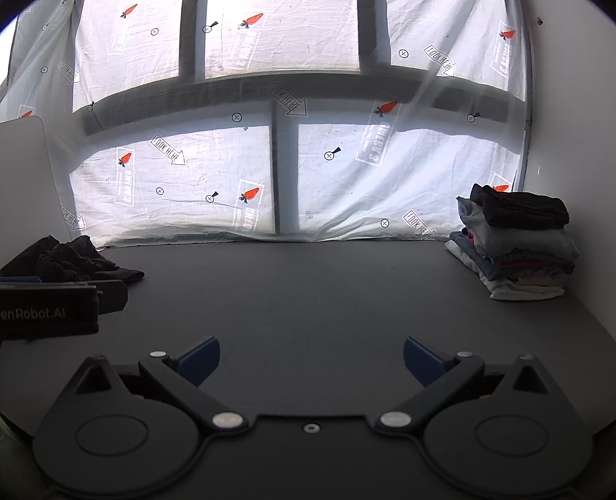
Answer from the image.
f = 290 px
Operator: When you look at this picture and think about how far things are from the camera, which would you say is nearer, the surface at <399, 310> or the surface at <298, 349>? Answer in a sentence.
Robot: That would be the surface at <298, 349>.
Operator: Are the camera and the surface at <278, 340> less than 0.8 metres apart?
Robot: yes
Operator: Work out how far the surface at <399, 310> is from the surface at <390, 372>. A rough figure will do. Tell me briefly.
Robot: approx 0.18 metres
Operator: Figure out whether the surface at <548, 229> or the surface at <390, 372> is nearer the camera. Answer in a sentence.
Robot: It looks like the surface at <390, 372> is nearer.
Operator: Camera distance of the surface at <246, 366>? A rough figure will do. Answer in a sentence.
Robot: The depth is 0.45 metres.
